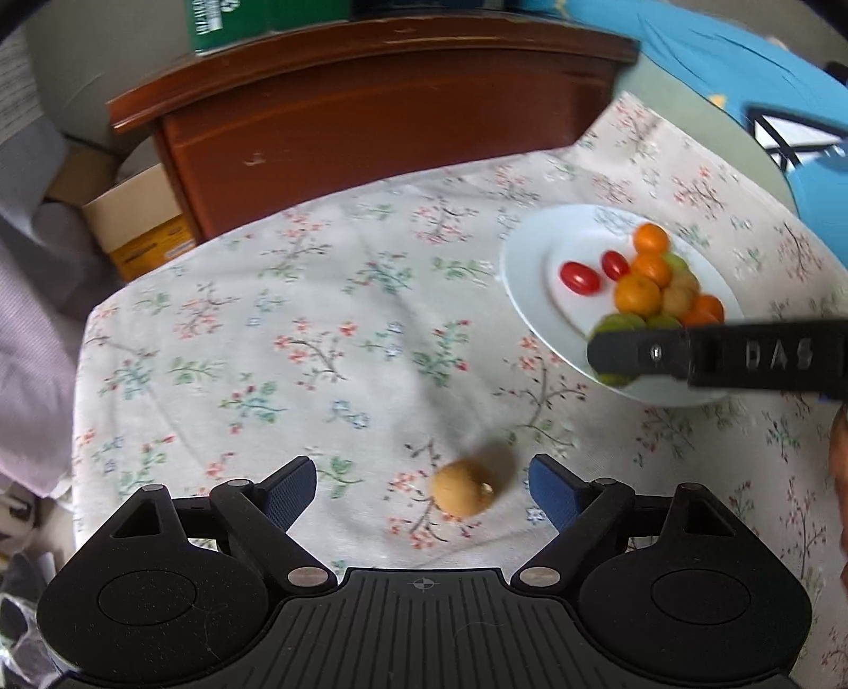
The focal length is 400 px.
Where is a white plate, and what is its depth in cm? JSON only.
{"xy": [541, 249], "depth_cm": 28.4}
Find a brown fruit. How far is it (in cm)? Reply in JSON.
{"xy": [462, 494], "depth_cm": 16.9}
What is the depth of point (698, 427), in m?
0.203
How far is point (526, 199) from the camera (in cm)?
34.1
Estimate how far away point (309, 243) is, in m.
0.301
